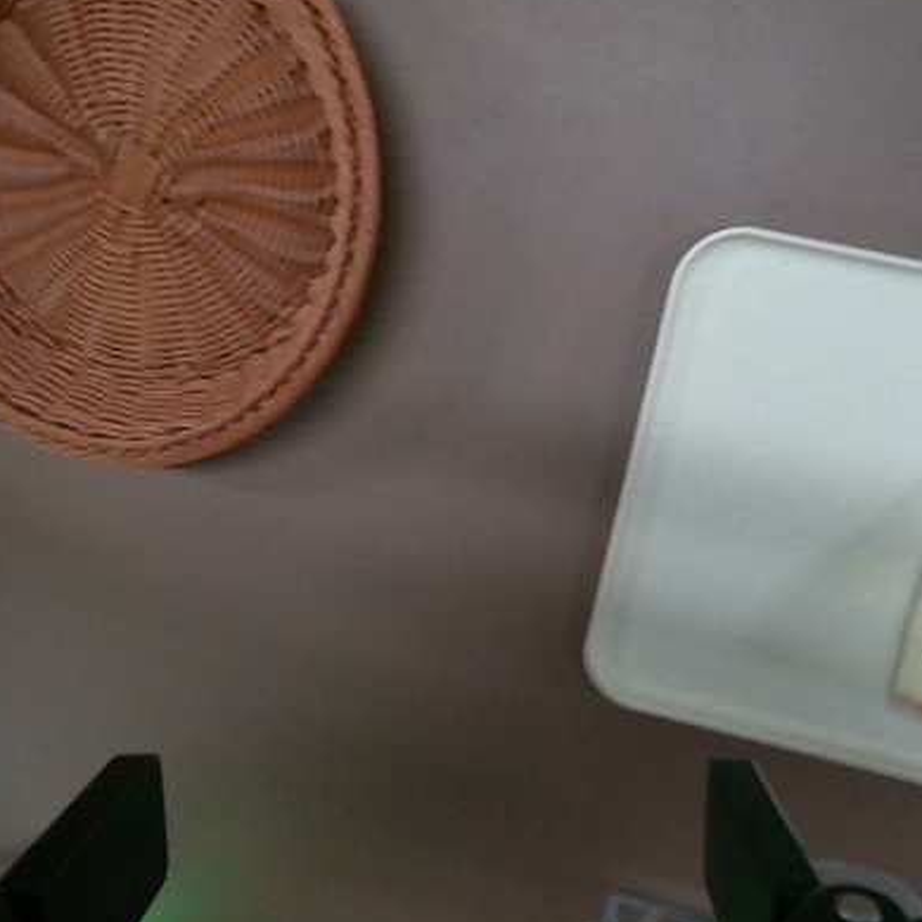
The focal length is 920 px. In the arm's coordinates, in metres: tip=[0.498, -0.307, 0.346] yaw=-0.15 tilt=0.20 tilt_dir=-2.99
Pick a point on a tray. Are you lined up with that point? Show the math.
Tray: at (790, 487)
Going straight down, the gripper lands at: (604, 428)
Gap right in the image ≈ 0.098 m
Gap up in the image ≈ -0.030 m
Image right, in the arm's axes = (cos(yaw), sin(yaw)) = (cos(-0.15), sin(-0.15)) = (0.989, -0.149)
Image up, in the arm's axes = (-sin(yaw), cos(yaw)) = (0.149, 0.989)
Move = gap right * image right + gap up * image up = 0.098 * (0.989, -0.149) + (-0.030) * (0.149, 0.989) = (0.092, -0.044) m
Target = tip + move = (0.498, -0.307) + (0.092, -0.044) = (0.590, -0.351) m
Distance to move = sqrt(0.092^2 + (-0.044)^2) = 0.102 m
Lined up (within 0.02 m)? 0.102 >= 0.02, so no
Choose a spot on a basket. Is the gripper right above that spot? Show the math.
Basket: at (107, 169)
Going straight down, the gripper lands at: (604, 428)
Gap right in the image ≈ -0.267 m
Gap up in the image ≈ 0.141 m
Image right, in the arm's axes = (cos(yaw), sin(yaw)) = (cos(-0.15), sin(-0.15)) = (0.989, -0.149)
Image up, in the arm's axes = (-sin(yaw), cos(yaw)) = (0.149, 0.989)
Move = gap right * image right + gap up * image up = -0.267 * (0.989, -0.149) + 0.141 * (0.149, 0.989) = (-0.243, 0.179) m
Target = tip + move = (0.498, -0.307) + (-0.243, 0.179) = (0.255, -0.128) m
Distance to move = sqrt((-0.243)^2 + 0.179^2) = 0.302 m
Lined up (within 0.02 m)? 0.302 >= 0.02, so no
